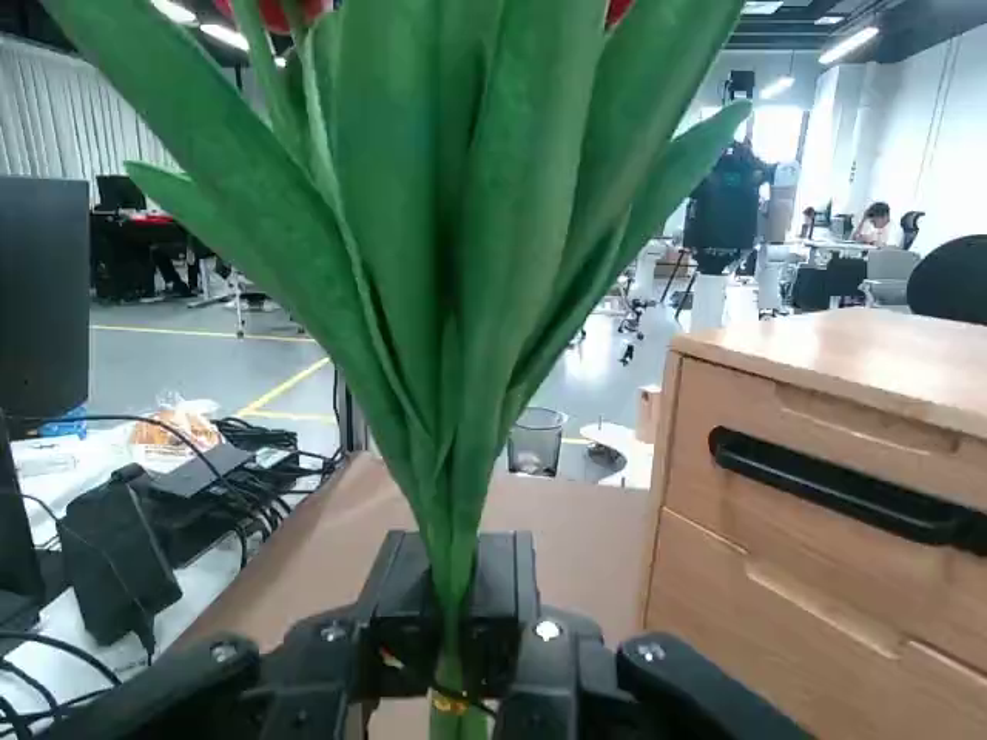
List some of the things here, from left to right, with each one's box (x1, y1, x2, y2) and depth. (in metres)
- black monitor: [0, 176, 89, 439], 0.720 m
- black monitor: [0, 412, 66, 631], 0.641 m
- black power adapter: [59, 466, 182, 655], 0.612 m
- black office chair: [89, 210, 154, 302], 5.856 m
- clear plastic bag: [130, 392, 222, 472], 0.853 m
- mesh trash can: [507, 407, 566, 476], 2.513 m
- wooden drawer cabinet: [643, 310, 987, 740], 0.412 m
- black office chair: [825, 256, 867, 304], 5.882 m
- gray chair: [861, 248, 921, 307], 5.565 m
- black office chair: [901, 211, 925, 250], 6.017 m
- black office chair: [907, 234, 987, 325], 1.172 m

